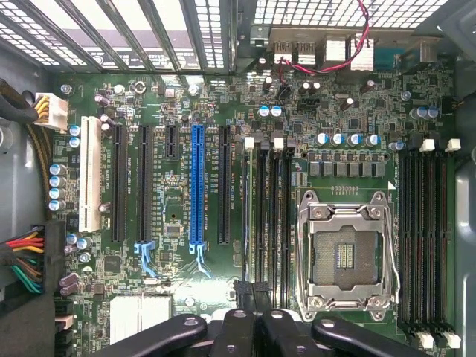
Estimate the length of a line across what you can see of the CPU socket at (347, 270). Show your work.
Actual size: about 8.4 cm
Edges: (347, 204), (347, 310)
Size in pixels = 310 - 204 = 106 px
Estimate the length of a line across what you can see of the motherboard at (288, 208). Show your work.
Actual size: about 31.8 cm
Edges: (52, 209), (453, 208)
Size in pixels = sqrt((453 - 52)^2 + (209 - 208)^2) = 401 px
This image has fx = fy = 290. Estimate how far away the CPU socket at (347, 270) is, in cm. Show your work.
Distance from the camera = focal length * actual size / size in pixels = 290 * 8.4 / 106 = 23.0 cm
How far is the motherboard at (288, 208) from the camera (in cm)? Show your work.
Distance from the camera = focal length * actual size / size in pixels = 290 * 31.8 / 401 = 23.0 cm
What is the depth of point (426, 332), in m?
0.222
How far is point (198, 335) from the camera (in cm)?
8.6
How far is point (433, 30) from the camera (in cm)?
20.1
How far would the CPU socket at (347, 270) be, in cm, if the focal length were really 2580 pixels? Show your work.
Distance from the camera = focal length * actual size / size in pixels = 2580 * 8.4 / 106 = 204.5 cm
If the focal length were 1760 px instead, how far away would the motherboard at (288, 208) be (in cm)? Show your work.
Distance from the camera = focal length * actual size / size in pixels = 1760 * 31.8 / 401 = 139.6 cm
